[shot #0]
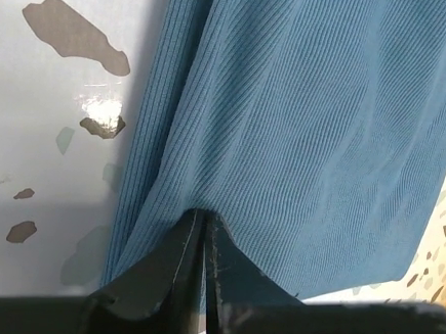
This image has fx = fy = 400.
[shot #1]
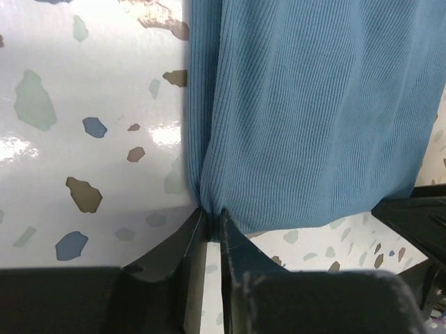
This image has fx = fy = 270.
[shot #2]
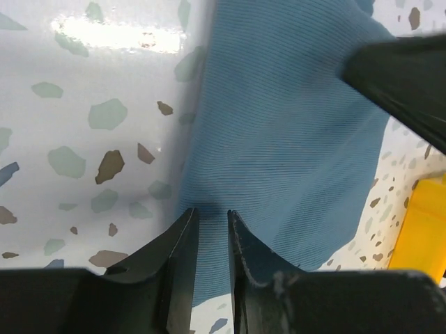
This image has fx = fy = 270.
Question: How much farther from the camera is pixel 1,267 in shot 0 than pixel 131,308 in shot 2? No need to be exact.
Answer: 68 millimeters.

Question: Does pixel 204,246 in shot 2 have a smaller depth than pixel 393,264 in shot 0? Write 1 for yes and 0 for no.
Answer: 1

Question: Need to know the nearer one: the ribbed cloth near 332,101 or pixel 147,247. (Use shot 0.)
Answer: Pixel 147,247.

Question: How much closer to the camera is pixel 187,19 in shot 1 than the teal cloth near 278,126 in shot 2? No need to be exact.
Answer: 58 millimeters.

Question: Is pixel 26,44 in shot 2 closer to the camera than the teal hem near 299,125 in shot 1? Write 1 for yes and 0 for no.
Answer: 1

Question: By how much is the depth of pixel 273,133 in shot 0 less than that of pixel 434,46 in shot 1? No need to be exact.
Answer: 36 millimeters.

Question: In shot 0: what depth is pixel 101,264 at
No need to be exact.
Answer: 140 millimeters.

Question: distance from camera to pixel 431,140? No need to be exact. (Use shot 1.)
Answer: 244 millimeters.

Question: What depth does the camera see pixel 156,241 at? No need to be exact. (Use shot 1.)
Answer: 145 millimeters.

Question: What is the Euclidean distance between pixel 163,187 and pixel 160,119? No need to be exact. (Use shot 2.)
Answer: 42 millimeters.

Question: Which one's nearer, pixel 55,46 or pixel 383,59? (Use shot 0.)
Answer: Pixel 55,46.

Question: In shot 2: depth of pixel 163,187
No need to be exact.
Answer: 166 millimeters.

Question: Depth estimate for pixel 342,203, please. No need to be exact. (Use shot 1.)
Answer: 186 millimeters.

